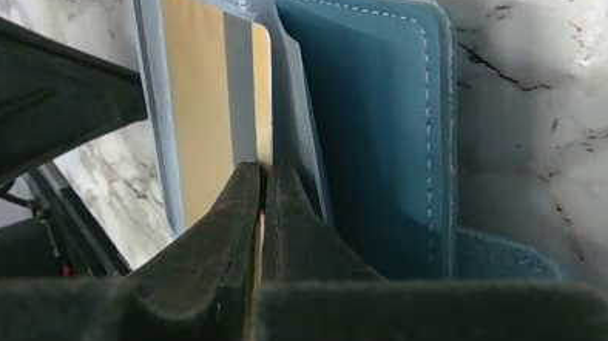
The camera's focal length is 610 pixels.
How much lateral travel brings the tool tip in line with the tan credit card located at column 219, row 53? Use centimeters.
left 1.3 cm

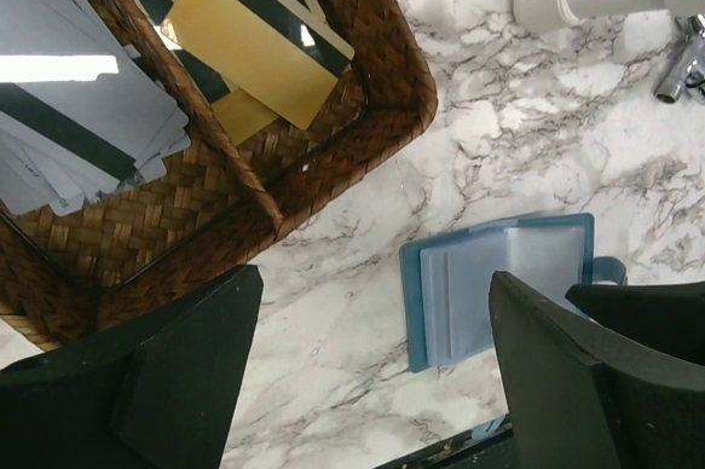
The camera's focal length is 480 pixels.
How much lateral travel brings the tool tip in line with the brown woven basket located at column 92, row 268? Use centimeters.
left 14.4 cm

